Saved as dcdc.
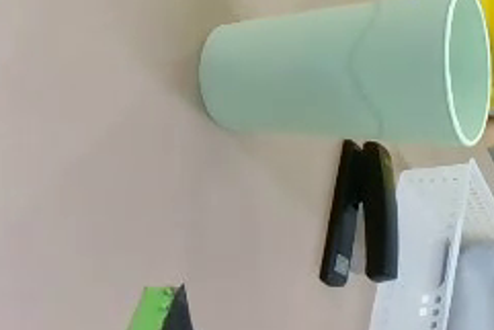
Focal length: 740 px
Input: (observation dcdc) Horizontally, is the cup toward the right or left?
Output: right
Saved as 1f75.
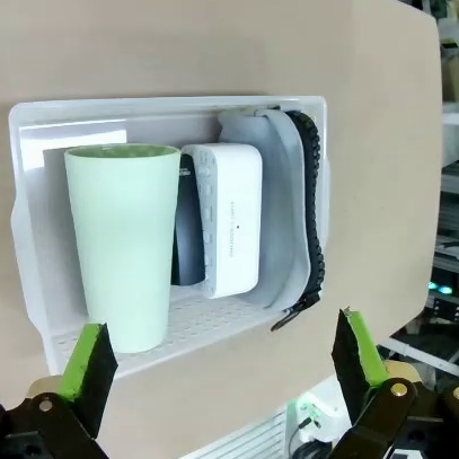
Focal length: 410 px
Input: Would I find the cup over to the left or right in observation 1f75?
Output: left
